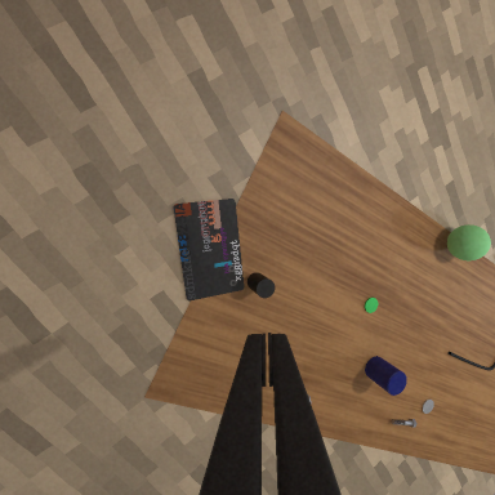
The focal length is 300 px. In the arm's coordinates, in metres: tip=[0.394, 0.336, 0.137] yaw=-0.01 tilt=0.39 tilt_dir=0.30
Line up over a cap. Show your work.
Cap: at (261, 285)
Where the gripper would land: (207, 271)
Offset right in the picture ≈ 0.041 m
Offset up in the picture ≈ -0.011 m
Picture right, in the arm's axes = (cos(yaw), sin(yaw)) = (cos(-0.01), sin(-0.01)) = (1.000, -0.010)
Picture up, in the arm's axes = (-sin(yaw), cos(yaw)) = (0.010, 1.000)
Move = offset right · picture right + offset up · picture up = 0.041 · (1.000, -0.010) + (-0.011) · (0.010, 1.000) = (0.041, -0.011) m
Target = tip + move = (0.394, 0.336) + (0.041, -0.011) = (0.435, 0.325) m
Distance to move = √(0.041² + (-0.011)²) = 0.042 m
Lined up already (within 0.02 m)? 0.042 ≥ 0.02, so no
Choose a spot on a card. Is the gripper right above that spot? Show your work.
Card: at (209, 248)
Where the gripper would land: (207, 271)
Offset right in the picture ≈ 0.002 m
Offset up in the picture ≈ 0.021 m
Picture right, in the arm's axes = (cos(yaw), sin(yaw)) = (cos(-0.01), sin(-0.01)) = (1.000, -0.010)
Picture up, in the arm's axes = (-sin(yaw), cos(yaw)) = (0.010, 1.000)
Move = offset right · picture right + offset up · picture up = 0.002 · (1.000, -0.010) + 0.021 · (0.010, 1.000) = (0.002, 0.021) m
Target = tip + move = (0.394, 0.336) + (0.002, 0.021) = (0.396, 0.357) m
Distance to move = √(0.002² + 0.021²) = 0.021 m
Lined up (within 0.02 m)? 0.021 ≥ 0.02, so no
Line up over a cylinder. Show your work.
Cylinder: at (386, 375)
Where the gripper would land: (207, 271)
Offset right in the picture ≈ 0.181 m
Offset up in the picture ≈ -0.129 m
Picture right, in the arm's axes = (cos(yaw), sin(yaw)) = (cos(-0.01), sin(-0.01)) = (1.000, -0.010)
Picture up, in the arm's axes = (-sin(yaw), cos(yaw)) = (0.010, 1.000)
Move = offset right · picture right + offset up · picture up = 0.181 · (1.000, -0.010) + (-0.129) · (0.010, 1.000) = (0.180, -0.131) m
Target = tip + move = (0.394, 0.336) + (0.180, -0.131) = (0.574, 0.205) m
Distance to move = √(0.180² + (-0.131)²) = 0.223 m
Lined up already (within 0.02 m)? 0.223 ≥ 0.02, so no
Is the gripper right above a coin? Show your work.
Coin: at (370, 304)
Where the gripper would land: (207, 271)
Offset right in the picture ≈ 0.183 m
Offset up in the picture ≈ -0.058 m
Picture right, in the arm's axes = (cos(yaw), sin(yaw)) = (cos(-0.01), sin(-0.01)) = (1.000, -0.010)
Picture up, in the arm's axes = (-sin(yaw), cos(yaw)) = (0.010, 1.000)
Move = offset right · picture right + offset up · picture up = 0.183 · (1.000, -0.010) + (-0.058) · (0.010, 1.000) = (0.182, -0.060) m
Target = tip + move = (0.394, 0.336) + (0.182, -0.060) = (0.576, 0.276) m
Distance to move = √(0.182² + (-0.060)²) = 0.192 m
Lined up (within 0.02 m)? 0.192 ≥ 0.02, so no
